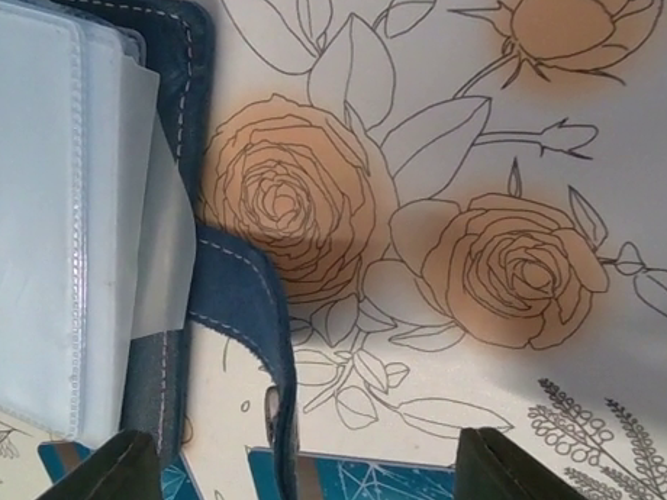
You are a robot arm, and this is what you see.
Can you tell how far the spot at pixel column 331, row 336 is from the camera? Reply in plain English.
From the lens, the spot at pixel column 331, row 336 is about 11.9 centimeters away.
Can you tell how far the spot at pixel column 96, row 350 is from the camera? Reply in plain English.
From the lens, the spot at pixel column 96, row 350 is about 12.8 centimeters away.
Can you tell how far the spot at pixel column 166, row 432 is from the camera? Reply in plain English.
From the lens, the spot at pixel column 166, row 432 is about 14.1 centimeters away.
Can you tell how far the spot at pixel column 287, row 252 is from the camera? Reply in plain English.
From the lens, the spot at pixel column 287, row 252 is about 11.7 centimeters away.
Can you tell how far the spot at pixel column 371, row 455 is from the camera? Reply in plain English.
From the lens, the spot at pixel column 371, row 455 is about 12.4 centimeters away.
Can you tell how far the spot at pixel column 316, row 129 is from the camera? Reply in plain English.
From the lens, the spot at pixel column 316, row 129 is about 10.7 centimeters away.
